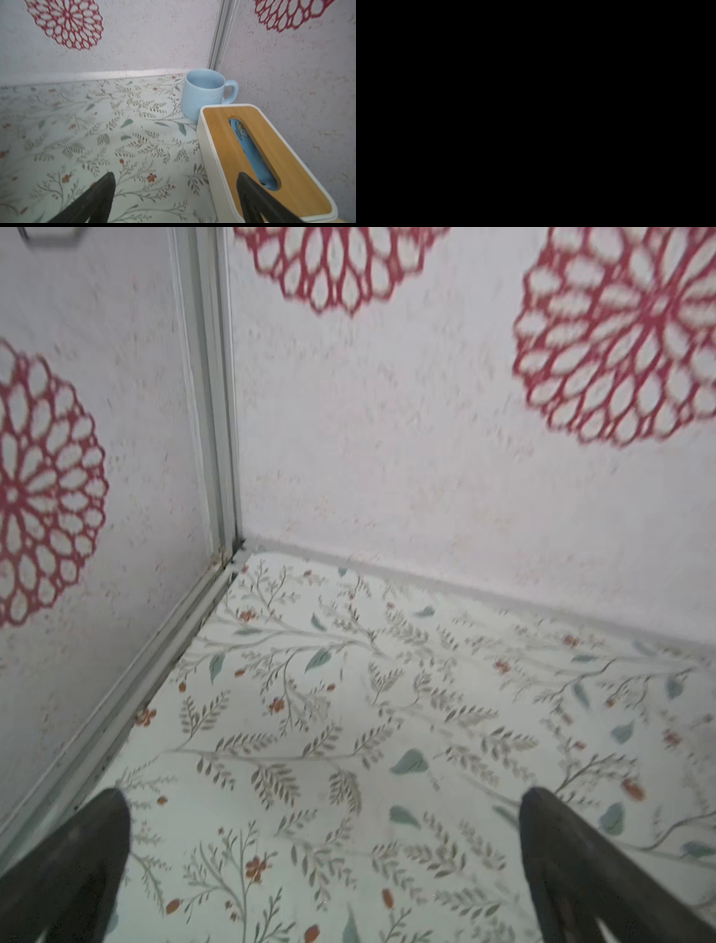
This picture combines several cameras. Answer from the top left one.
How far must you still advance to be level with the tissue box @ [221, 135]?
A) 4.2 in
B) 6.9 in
A
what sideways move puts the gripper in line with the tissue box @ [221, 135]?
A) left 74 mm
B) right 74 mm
B
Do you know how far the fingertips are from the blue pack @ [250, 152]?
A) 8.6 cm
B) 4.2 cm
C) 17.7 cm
C
